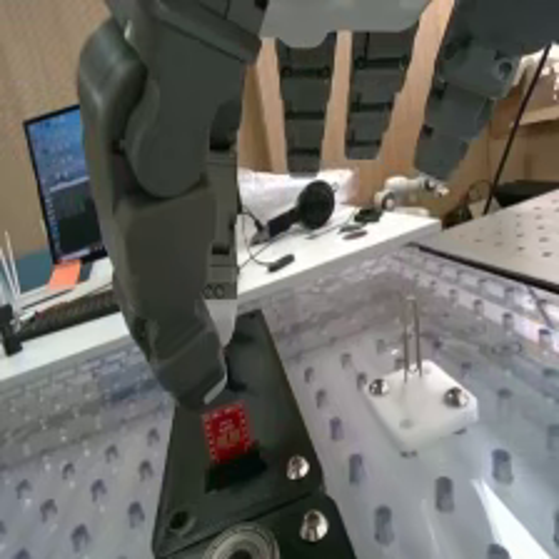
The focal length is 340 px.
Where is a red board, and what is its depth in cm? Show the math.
Location: (228, 435)
Endpoints: (208, 439), (247, 428)
Apparent span = sqrt((247 - 208)**2 + (439 - 428)**2) = 41 px
Real span ~ 1.7 cm
Distance = focal length * real span / apparent span = 340 * 1.7 / 41 = 14.1 cm
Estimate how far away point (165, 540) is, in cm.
12.8
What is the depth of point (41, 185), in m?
0.94
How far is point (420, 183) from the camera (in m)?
2.61
